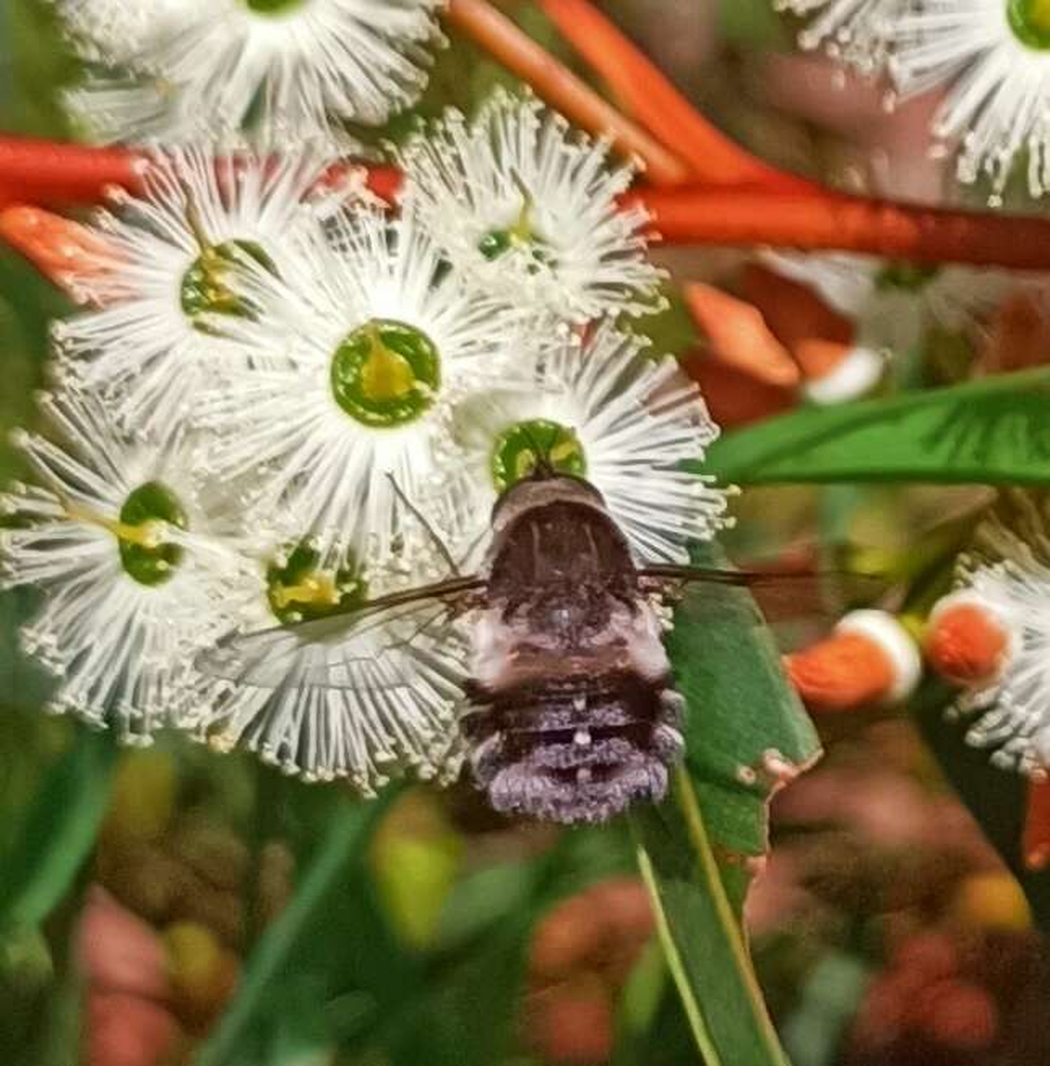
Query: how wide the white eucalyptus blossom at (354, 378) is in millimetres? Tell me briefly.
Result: roughly 12 mm
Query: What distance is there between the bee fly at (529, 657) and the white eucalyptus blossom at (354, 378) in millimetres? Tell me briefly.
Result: Straight line: 14 mm.
